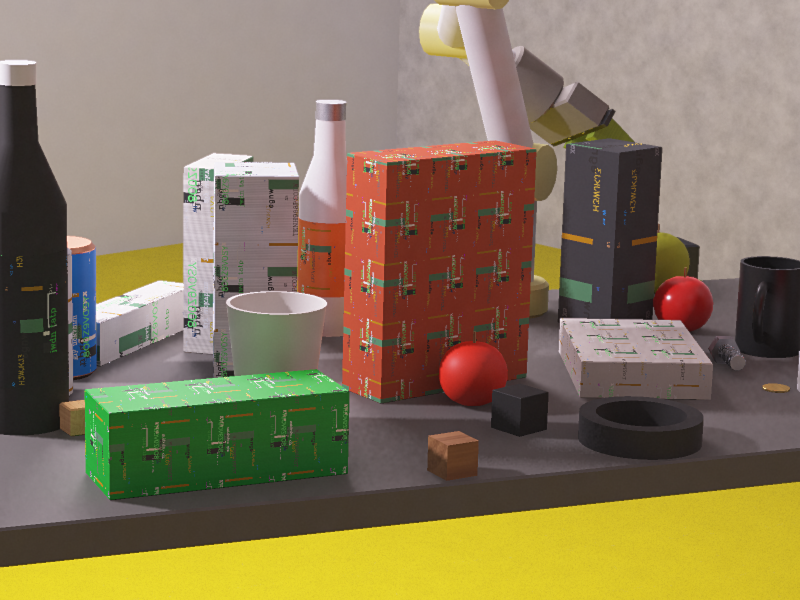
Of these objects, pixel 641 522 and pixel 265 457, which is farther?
pixel 641 522

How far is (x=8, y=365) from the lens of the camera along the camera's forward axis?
159.3 cm

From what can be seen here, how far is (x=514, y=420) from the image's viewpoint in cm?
164.2

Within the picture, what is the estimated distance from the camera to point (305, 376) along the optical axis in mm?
1553

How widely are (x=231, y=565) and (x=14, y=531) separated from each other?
170.3 centimetres

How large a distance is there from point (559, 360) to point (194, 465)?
1.703 ft

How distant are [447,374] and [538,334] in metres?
0.298

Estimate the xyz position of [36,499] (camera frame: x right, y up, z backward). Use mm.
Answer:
(-269, -148, -1453)

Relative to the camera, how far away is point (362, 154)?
171.5cm

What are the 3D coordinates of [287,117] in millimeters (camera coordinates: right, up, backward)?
(-326, 529, -5690)

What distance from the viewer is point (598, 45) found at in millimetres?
5370

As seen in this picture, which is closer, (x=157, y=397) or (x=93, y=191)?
(x=157, y=397)

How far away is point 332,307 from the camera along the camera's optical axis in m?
1.947

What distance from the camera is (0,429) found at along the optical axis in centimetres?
160.7

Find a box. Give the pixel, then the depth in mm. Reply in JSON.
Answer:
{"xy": [215, 433], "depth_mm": 1478}

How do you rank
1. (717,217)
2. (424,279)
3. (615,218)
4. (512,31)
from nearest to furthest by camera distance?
(424,279) < (615,218) < (717,217) < (512,31)

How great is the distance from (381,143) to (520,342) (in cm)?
419.3

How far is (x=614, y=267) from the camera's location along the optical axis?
1975 mm
